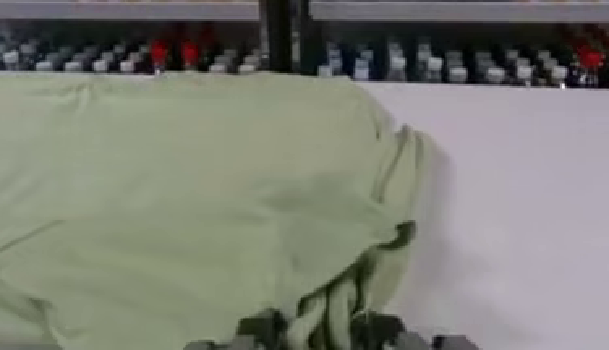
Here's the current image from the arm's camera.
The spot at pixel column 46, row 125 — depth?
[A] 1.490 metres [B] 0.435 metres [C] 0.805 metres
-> B
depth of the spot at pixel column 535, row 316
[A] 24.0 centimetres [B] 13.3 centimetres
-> A
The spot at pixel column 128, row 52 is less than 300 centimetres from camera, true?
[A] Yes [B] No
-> A
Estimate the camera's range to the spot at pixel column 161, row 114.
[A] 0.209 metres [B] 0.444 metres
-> B
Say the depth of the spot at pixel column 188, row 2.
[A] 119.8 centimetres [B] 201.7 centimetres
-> A
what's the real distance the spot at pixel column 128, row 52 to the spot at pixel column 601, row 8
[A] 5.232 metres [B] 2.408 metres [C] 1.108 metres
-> C
